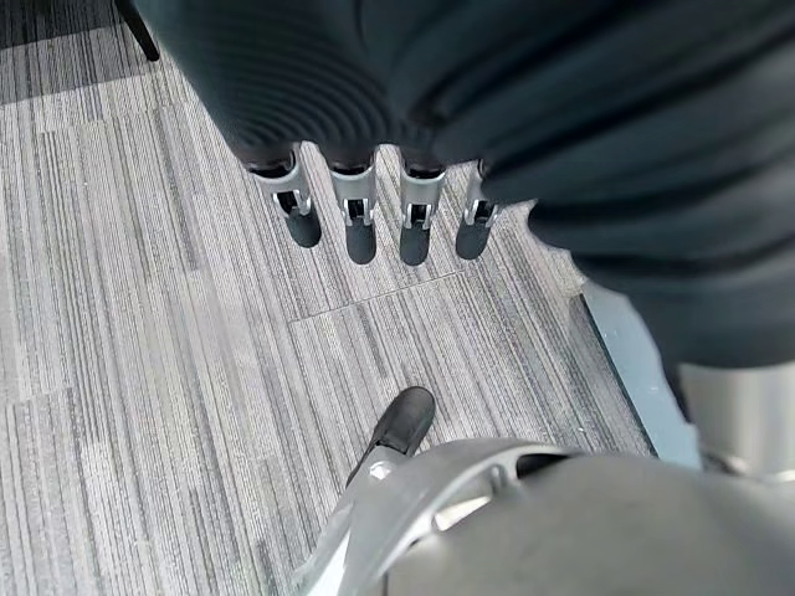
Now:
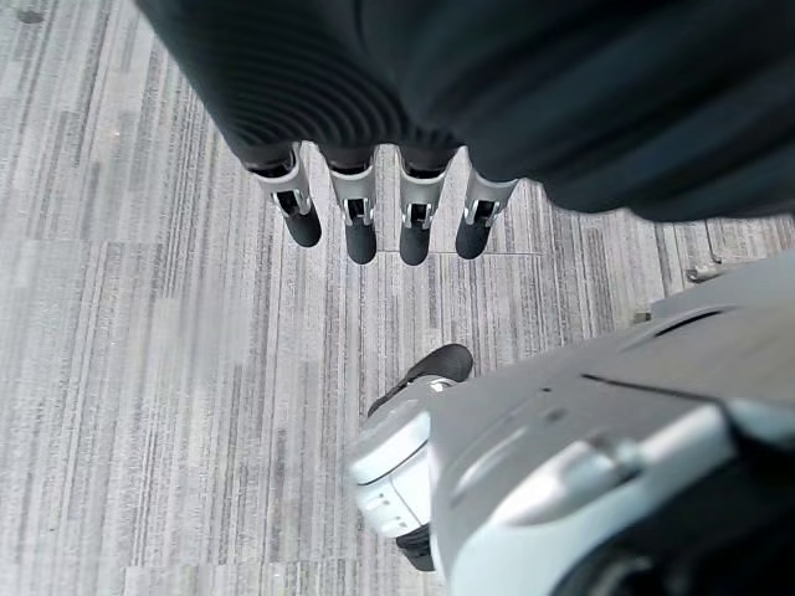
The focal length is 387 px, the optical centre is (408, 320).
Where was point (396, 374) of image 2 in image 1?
[363, 438]
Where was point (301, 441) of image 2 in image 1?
[285, 545]
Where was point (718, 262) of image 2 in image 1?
hidden
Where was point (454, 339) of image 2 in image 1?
[408, 382]
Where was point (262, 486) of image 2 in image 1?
out of view
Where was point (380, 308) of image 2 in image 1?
[325, 376]
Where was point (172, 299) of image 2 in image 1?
[100, 445]
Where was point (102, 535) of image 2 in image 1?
out of view
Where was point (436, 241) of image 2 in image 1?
[361, 289]
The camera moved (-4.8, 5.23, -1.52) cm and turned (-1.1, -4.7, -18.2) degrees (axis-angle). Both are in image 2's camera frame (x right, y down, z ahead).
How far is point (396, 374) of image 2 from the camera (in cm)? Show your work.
Same point in image 1: (363, 438)
Lens distortion: small
With the camera's turn undone = (363, 438) rotated by (1.1, 4.7, 18.2) degrees = (362, 414)
Disparity in y = 414 - 374 = 40 px
Pixels from centre = 414 - 320 = 94 px
Depth = (focal length * move down - pixels from centre * move ahead) / disparity = (387 * 5.23 - 94 * (-1.52)) / 40 = (2024.01 - (-142.88)) / 40 = 2166.89 / 40 = 54.2 cm
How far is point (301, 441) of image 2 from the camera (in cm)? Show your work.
Same point in image 1: (285, 545)
Lens distortion: small
With the camera's turn undone = (285, 545) rotated by (1.1, 4.7, 18.2) degrees = (260, 486)
Disparity in y = 486 - 441 = 45 px
Pixels from centre = 486 - 320 = 166 px
Depth = (focal length * move down - pixels from centre * move ahead) / disparity = (387 * 5.23 - 166 * (-1.52)) / 45 = (2024.01 - (-252.32)) / 45 = 2276.33 / 45 = 50.6 cm
